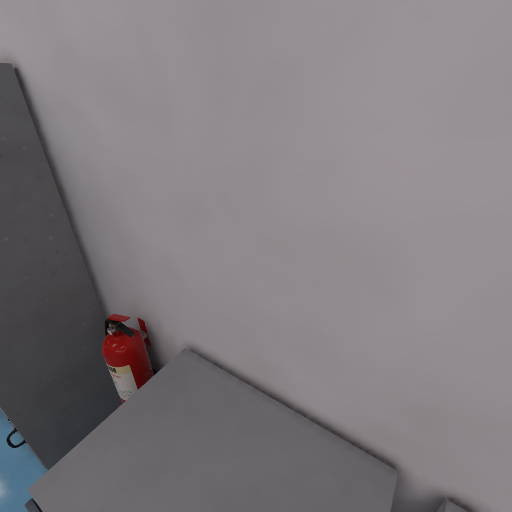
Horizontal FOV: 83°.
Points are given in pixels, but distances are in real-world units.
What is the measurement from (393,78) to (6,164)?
1099 millimetres

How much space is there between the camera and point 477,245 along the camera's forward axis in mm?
407

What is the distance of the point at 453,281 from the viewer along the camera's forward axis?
0.445 meters

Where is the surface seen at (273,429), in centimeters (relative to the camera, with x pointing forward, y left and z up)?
(76.8, -4.7, -46.2)

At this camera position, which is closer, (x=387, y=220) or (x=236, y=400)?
(x=387, y=220)

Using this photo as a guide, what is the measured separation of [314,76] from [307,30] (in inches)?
2.29

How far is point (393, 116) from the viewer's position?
39.6cm

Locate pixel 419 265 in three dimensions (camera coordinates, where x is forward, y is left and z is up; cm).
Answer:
(46.3, -26.3, -1.5)

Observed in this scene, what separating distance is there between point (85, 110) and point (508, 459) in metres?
1.214

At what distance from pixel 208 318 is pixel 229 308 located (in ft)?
0.383

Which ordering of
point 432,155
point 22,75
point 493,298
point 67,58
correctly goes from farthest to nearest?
point 22,75 → point 67,58 → point 493,298 → point 432,155

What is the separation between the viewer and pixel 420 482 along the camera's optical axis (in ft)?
2.207

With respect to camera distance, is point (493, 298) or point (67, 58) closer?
point (493, 298)

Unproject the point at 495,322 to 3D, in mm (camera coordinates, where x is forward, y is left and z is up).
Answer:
(437, -363, -101)

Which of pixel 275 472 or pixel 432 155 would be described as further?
pixel 275 472

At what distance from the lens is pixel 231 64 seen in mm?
493

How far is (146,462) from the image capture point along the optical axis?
70.4cm

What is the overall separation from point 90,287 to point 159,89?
95.8 cm

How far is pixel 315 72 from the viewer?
0.426 metres

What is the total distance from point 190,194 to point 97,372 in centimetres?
117.4

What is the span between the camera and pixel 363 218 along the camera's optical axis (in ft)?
1.576

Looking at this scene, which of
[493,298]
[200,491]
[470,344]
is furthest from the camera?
[200,491]

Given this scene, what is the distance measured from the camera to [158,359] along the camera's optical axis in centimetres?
123.2
